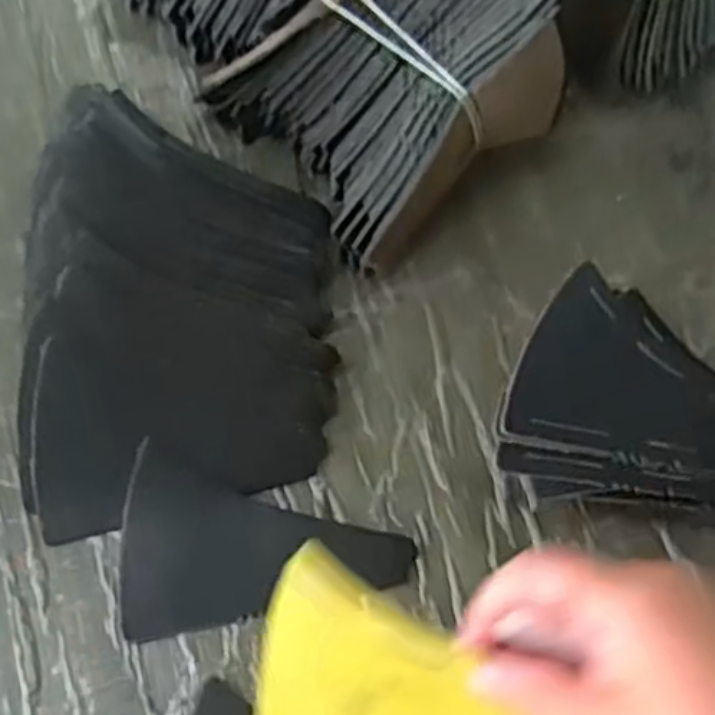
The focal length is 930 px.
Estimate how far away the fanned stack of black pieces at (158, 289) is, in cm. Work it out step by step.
Edge pixels: (106, 87), (106, 535)
Physical size ≈ 19.9 cm
Size in pixels = 535 - 87 = 448 px
Distance = focal length · physical size / size in pixels = 930 · 19.9 / 448 = 41.3 cm
